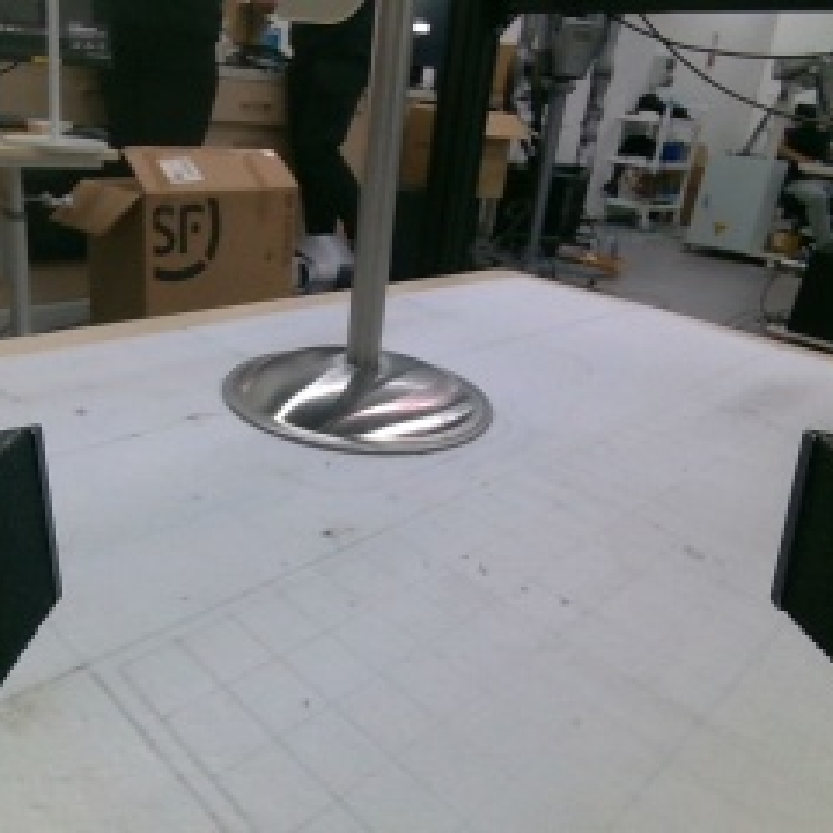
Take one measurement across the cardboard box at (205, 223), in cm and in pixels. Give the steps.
Actual size: about 57.8 cm
Edge pixels: (91, 238), (297, 212)
Size in the image = sqrt((297 - 91)^2 + (238 - 212)^2) = 208 px
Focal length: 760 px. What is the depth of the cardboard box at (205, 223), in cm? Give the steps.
Depth = focal length * actual size / size in the image = 760 * 57.8 / 208 = 211.2 cm
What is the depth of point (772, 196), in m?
4.840
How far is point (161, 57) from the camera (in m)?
2.149
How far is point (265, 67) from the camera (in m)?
2.984
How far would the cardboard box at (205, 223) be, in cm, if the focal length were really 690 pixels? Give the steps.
Depth = focal length * actual size / size in the image = 690 * 57.8 / 208 = 191.7 cm
